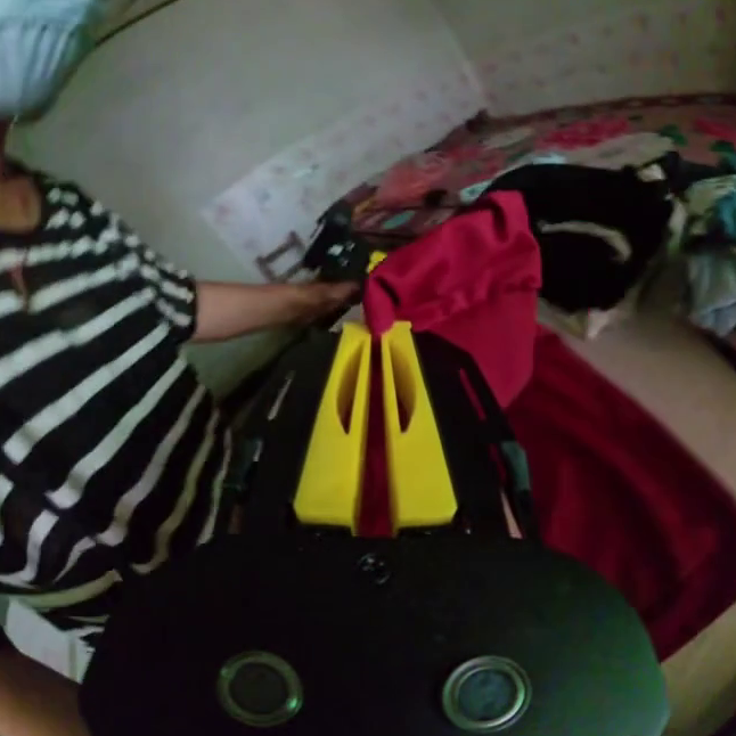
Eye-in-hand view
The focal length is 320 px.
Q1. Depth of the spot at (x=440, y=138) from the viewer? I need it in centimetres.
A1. Around 221.5 centimetres.

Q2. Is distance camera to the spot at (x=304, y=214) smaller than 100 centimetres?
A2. No.

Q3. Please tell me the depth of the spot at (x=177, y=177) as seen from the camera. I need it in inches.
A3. Somewhere near 65.9 inches.

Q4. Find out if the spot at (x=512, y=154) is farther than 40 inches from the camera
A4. Yes.

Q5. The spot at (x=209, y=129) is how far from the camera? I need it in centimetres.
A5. About 159.7 centimetres from the camera.

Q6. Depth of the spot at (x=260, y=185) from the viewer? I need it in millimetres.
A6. The depth is 1924 millimetres.

